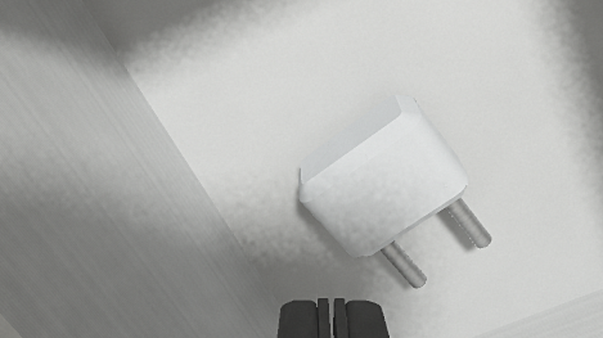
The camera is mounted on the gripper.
Aligning the fingers with the charger, as seen in the wrist camera, takes a vertical move of 15 millimeters up.
In the eye-in-hand camera, the up/down gap between the gripper's aim and the bin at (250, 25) is 45 millimeters up.
The point at (226, 184) is located 50 millimeters from the end effector's fingertips.
My fingers reach the point at (149, 169) once I move 37 millimeters to the left, 20 millimeters up and 22 millimeters forward.
